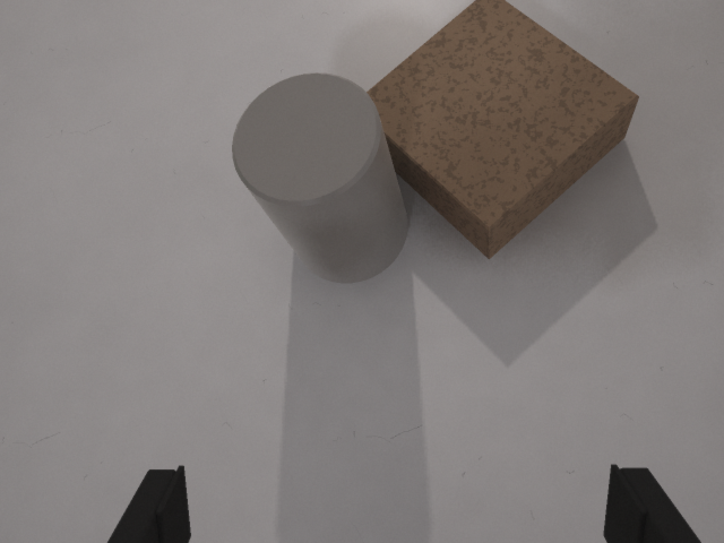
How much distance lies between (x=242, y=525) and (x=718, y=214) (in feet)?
0.761

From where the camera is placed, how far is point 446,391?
26.4 centimetres

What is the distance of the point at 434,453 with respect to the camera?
0.257 meters

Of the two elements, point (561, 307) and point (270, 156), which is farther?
point (561, 307)

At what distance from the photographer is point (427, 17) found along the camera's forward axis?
33.0 centimetres

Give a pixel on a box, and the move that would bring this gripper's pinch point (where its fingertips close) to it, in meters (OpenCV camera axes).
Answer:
[498,120], offset (0.047, -0.117, 0.107)

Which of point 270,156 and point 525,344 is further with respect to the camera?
point 525,344

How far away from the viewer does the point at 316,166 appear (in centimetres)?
21.8

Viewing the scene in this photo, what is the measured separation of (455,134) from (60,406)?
0.694ft

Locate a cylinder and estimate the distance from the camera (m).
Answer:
[324, 174], 0.216 m

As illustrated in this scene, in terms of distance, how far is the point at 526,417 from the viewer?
10.03 inches

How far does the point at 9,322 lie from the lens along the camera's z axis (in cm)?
31.3

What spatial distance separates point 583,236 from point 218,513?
7.45 inches

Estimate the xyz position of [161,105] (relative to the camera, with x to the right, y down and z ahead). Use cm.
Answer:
(-10.6, -8.7, 34.2)

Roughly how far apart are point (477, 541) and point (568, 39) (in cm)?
22.9

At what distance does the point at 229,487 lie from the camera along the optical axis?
26.7 cm

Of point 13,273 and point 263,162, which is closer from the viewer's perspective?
point 263,162

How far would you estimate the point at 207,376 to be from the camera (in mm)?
285

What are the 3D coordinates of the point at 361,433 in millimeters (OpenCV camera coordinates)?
(0, 66, 264)
